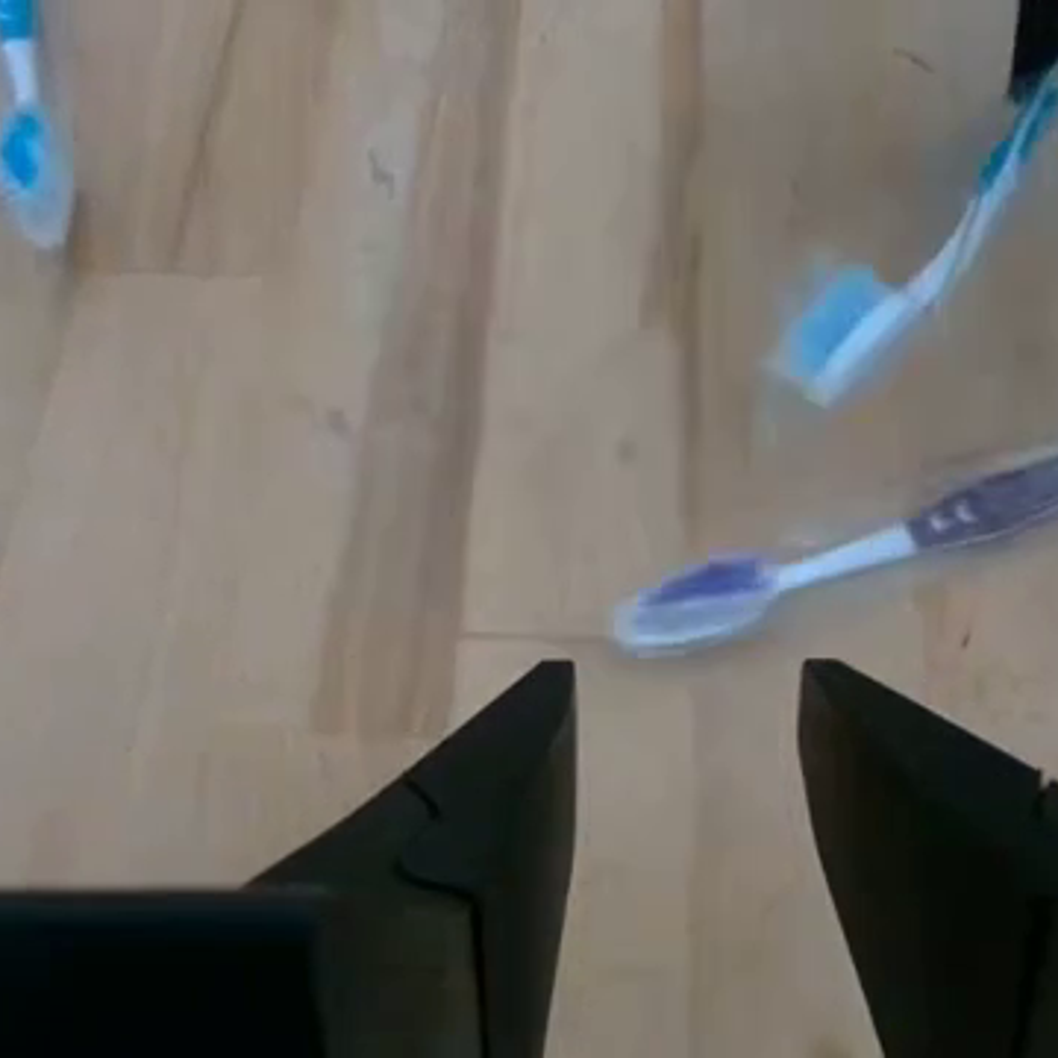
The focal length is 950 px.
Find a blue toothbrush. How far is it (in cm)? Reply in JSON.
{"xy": [24, 160], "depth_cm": 20.0}
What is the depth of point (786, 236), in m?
0.225
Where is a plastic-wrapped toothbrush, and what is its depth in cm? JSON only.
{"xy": [703, 606], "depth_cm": 19.2}
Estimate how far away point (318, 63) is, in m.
0.237
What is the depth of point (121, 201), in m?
0.221
